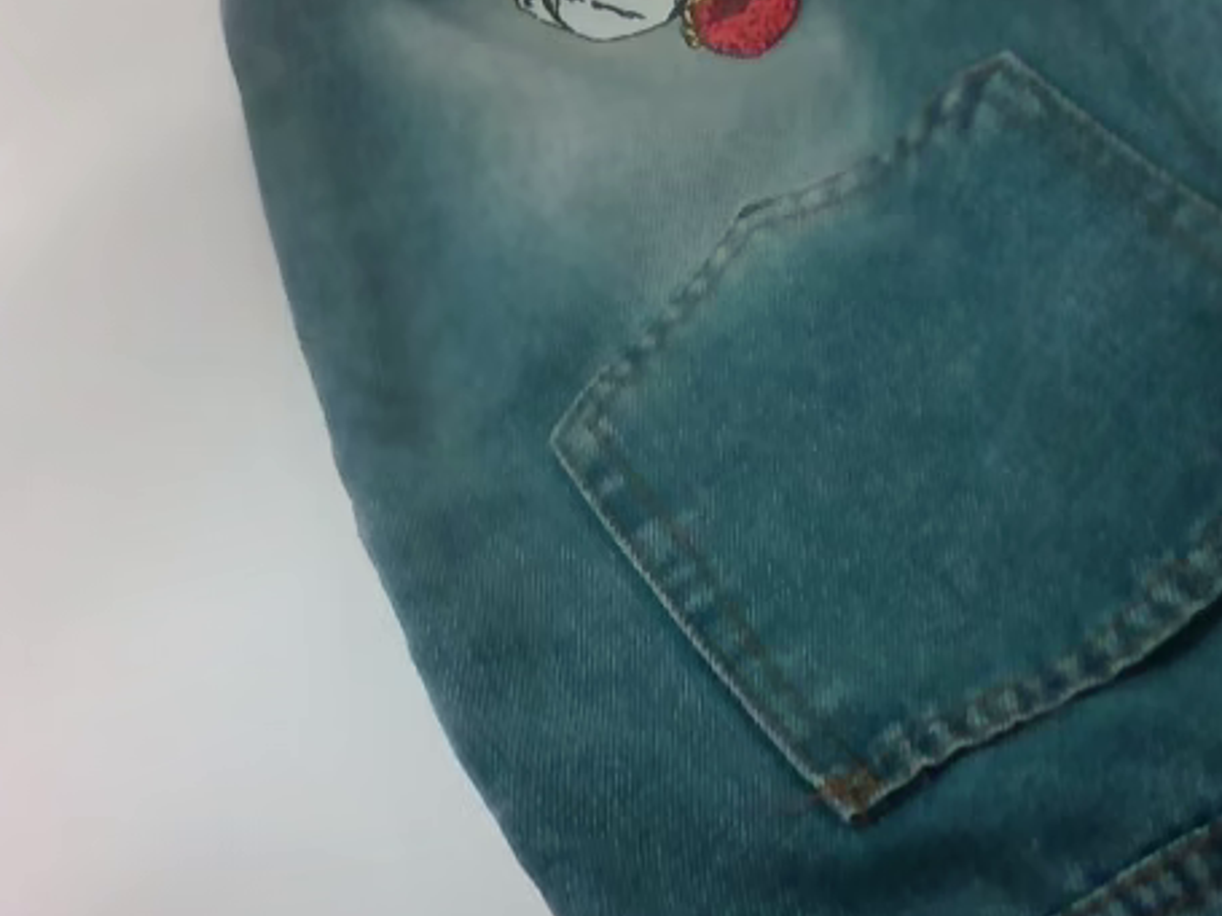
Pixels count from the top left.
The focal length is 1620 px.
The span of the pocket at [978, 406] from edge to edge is 11.9 cm.
